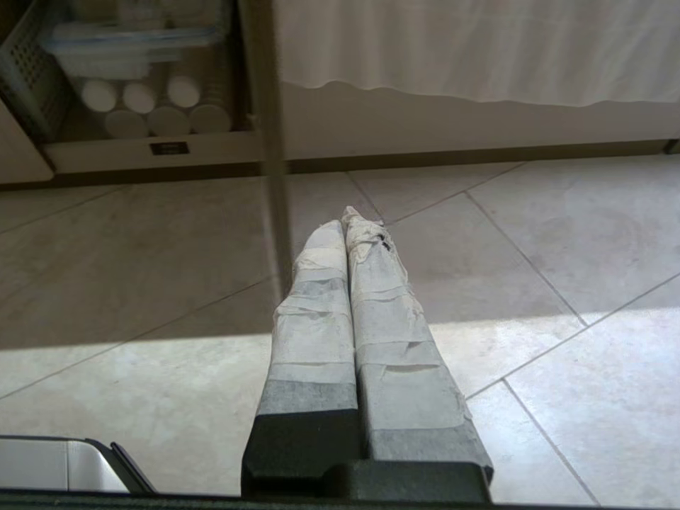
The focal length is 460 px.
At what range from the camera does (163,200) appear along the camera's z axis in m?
0.904

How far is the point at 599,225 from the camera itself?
0.927 meters

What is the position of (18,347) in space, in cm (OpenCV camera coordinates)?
(-53.9, 15.5, 72.0)

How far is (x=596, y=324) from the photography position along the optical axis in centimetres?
80.8

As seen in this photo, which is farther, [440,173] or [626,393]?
[440,173]

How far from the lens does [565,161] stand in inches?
40.08

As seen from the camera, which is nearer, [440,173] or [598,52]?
[598,52]

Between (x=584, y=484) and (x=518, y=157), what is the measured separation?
2.053 feet

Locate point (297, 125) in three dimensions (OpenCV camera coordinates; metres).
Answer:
(-0.080, -0.239, 0.840)

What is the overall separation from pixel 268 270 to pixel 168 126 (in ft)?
1.110

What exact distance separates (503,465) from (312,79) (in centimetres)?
65.9

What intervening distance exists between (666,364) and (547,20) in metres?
0.580

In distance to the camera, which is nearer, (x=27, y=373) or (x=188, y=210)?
(x=27, y=373)

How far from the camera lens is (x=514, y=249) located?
88.3 centimetres

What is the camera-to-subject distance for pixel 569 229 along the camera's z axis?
0.918m

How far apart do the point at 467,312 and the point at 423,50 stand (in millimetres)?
436

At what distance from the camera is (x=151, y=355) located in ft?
2.380

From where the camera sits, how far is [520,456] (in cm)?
68.1

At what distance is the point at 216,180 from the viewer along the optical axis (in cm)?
93.9

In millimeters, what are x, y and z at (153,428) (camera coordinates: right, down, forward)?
(-283, 262, 666)

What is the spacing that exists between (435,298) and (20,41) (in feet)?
2.774
